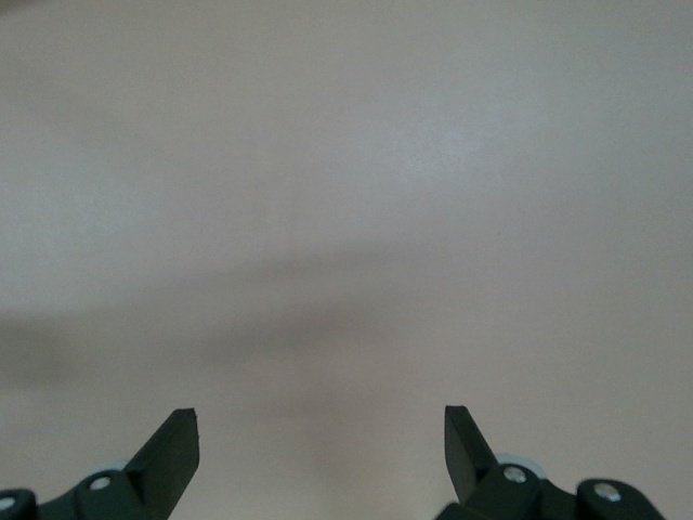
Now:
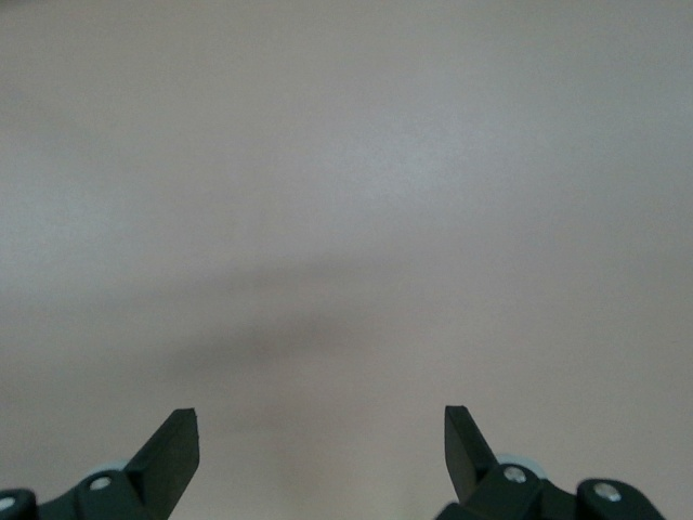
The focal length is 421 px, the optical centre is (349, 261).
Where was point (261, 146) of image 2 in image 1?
[291, 130]
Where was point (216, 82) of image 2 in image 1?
[244, 65]
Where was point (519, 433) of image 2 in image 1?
[559, 428]
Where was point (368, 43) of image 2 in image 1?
[401, 19]
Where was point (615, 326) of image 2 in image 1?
[667, 317]
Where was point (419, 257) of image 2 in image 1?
[455, 243]
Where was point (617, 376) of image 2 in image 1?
[669, 370]
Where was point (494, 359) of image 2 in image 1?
[533, 350]
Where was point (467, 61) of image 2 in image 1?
[507, 33]
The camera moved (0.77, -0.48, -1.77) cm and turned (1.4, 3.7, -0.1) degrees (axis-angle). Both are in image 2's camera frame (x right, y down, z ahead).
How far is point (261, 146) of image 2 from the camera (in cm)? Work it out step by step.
Same point in image 1: (291, 130)
Lens distortion: small
Without the rotation = (291, 130) rotated by (-1.4, -3.7, 0.1) degrees = (264, 140)
Parallax in y = 140 - 146 = -6 px, too small to triangulate
Depth by eye ≈ 59.1 cm
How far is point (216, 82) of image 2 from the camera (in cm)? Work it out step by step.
Same point in image 1: (244, 65)
Lens distortion: small
Without the rotation = (244, 65) rotated by (-1.4, -3.7, 0.1) degrees = (216, 74)
Parallax in y = 74 - 82 = -8 px, too small to triangulate
Depth by eye ≈ 58.1 cm
